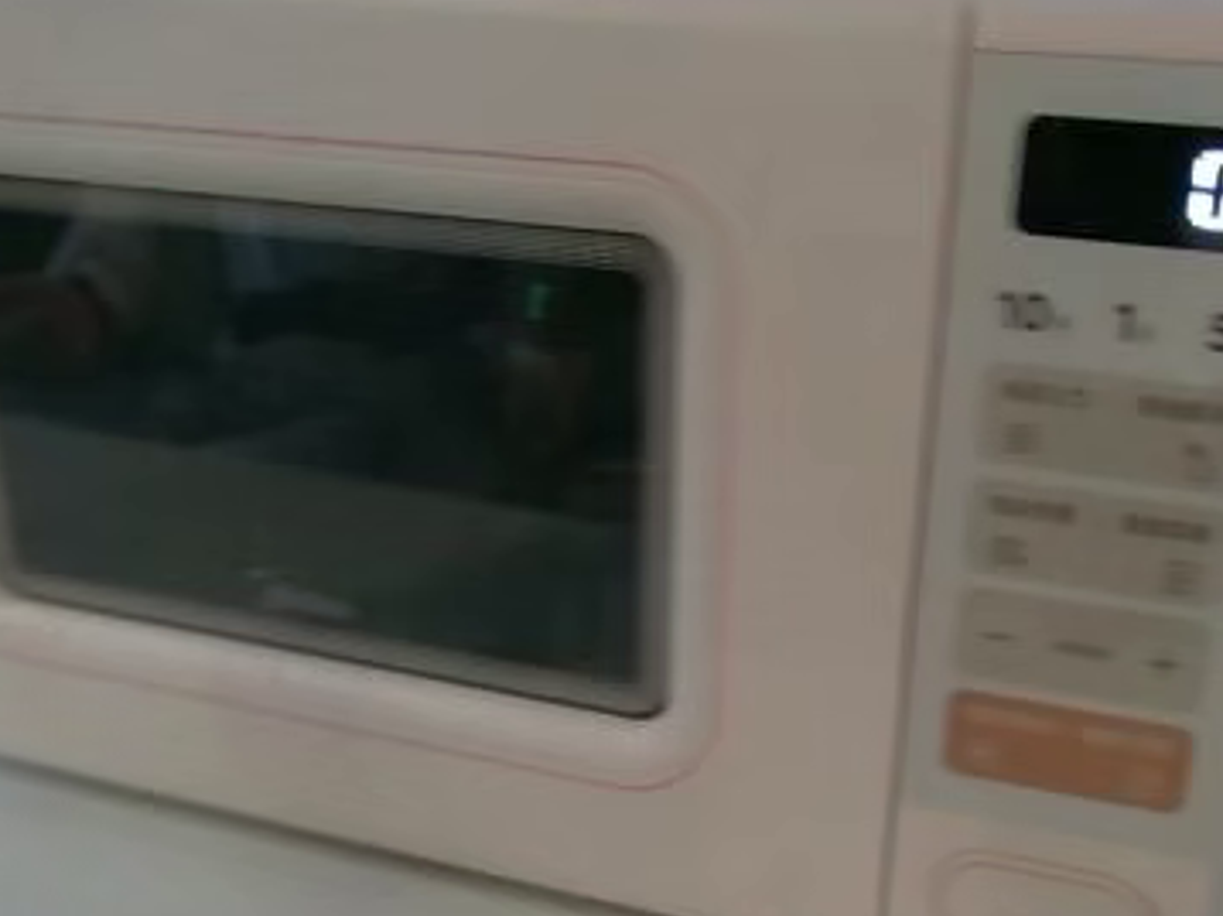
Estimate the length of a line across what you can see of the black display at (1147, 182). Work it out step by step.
True size ≈ 2.3 cm
Edge pixels: (1143, 242), (1152, 123)
Size in the image = √((1152 - 1143)² + (242 - 123)²) = 119 px
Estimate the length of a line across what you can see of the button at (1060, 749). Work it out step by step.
True size ≈ 5.8 cm
Edge pixels: (947, 729), (1189, 773)
Size in the image = √((1189 - 947)² + (773 - 729)²) = 246 px
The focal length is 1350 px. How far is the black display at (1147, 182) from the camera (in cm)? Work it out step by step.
Depth = focal length × true size / size in the image = 1350 × 2.3 / 119 = 26.1 cm
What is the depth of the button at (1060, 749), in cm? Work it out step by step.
Depth = focal length × true size / size in the image = 1350 × 5.8 / 246 = 31.8 cm
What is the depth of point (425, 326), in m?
0.342
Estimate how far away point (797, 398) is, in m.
0.315
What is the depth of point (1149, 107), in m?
0.269
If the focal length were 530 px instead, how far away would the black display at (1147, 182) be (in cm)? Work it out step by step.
Depth = focal length × true size / size in the image = 530 × 2.3 / 119 = 10.2 cm
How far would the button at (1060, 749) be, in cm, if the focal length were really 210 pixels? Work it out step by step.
Depth = focal length × true size / size in the image = 210 × 5.8 / 246 = 5.0 cm
